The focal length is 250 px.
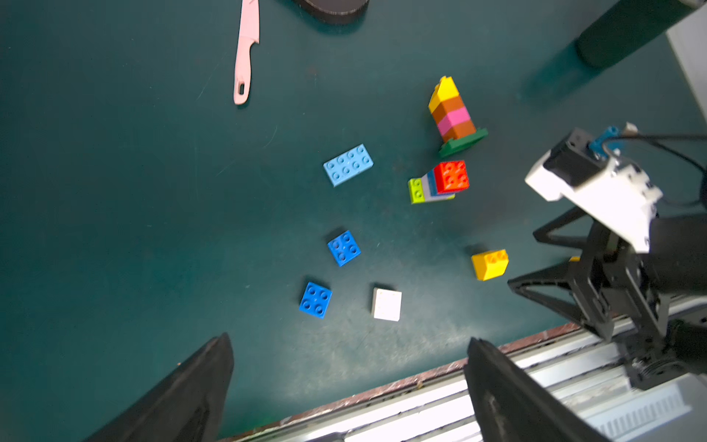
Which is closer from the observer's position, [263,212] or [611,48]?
[263,212]

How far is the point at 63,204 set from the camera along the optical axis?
29.6 centimetres

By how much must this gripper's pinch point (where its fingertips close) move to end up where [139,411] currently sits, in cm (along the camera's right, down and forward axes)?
(-5.4, -0.4, -3.3)

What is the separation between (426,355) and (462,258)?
0.430 ft

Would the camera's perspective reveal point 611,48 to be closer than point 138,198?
No

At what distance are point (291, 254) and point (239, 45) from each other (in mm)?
293

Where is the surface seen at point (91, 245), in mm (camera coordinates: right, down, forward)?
(-305, 33, 292)

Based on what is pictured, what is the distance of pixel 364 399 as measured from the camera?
30.1 centimetres

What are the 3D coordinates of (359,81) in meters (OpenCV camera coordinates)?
(0.014, -0.190, 0.376)

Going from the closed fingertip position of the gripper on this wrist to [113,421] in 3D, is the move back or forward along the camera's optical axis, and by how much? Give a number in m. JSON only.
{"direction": "back", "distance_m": 0.036}

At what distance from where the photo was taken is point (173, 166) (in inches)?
12.59

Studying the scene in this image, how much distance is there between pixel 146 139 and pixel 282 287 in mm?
253

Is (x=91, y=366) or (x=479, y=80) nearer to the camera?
(x=91, y=366)

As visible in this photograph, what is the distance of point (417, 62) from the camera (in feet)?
1.295

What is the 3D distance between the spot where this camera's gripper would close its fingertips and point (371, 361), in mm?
246

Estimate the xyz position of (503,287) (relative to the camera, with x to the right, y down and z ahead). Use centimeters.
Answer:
(21.5, 9.5, 34.6)

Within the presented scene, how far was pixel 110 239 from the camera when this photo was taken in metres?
0.296

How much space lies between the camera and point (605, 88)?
1.433ft

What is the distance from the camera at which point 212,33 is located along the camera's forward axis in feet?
1.179

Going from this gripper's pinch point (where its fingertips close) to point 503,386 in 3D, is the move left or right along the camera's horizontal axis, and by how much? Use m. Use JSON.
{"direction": "right", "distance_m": 0.046}

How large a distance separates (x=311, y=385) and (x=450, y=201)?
0.292 meters

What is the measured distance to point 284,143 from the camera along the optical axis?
1.128ft

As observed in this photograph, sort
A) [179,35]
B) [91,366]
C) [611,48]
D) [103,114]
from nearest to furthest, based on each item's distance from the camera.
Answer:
[91,366]
[103,114]
[179,35]
[611,48]

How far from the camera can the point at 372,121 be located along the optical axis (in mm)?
366

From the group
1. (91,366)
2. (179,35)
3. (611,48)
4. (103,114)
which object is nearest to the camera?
(91,366)

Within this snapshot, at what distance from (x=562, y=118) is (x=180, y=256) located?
0.607 meters

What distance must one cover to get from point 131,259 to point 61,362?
0.386ft
